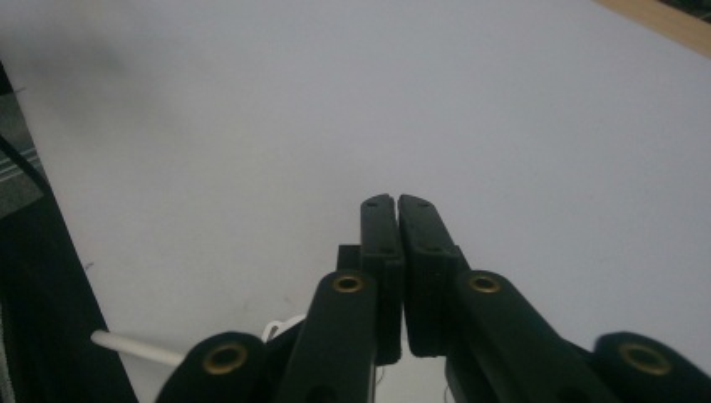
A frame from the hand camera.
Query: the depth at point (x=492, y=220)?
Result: 23.9 cm
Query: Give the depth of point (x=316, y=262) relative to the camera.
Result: 22.0 cm
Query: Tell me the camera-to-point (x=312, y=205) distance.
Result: 24.3 cm
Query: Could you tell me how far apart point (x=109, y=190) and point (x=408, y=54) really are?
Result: 26.7 cm
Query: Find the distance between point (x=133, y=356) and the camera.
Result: 18.8 cm
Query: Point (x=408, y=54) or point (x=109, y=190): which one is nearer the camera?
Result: Point (x=109, y=190)
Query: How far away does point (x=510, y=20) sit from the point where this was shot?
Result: 36.9 cm
